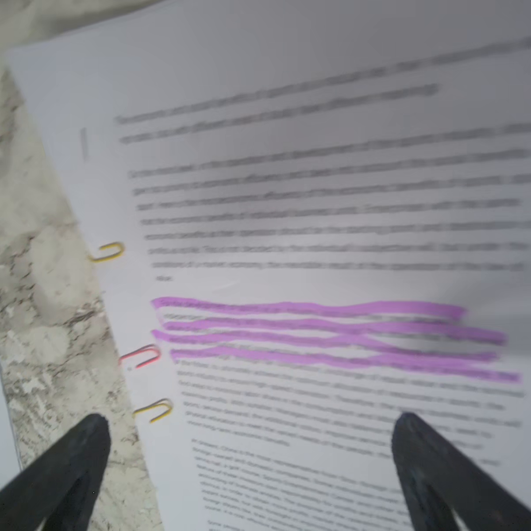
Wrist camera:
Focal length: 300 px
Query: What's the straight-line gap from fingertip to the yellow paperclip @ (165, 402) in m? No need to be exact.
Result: 0.09
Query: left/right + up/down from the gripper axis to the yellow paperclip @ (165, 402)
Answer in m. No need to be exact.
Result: left by 0.04, down by 0.05
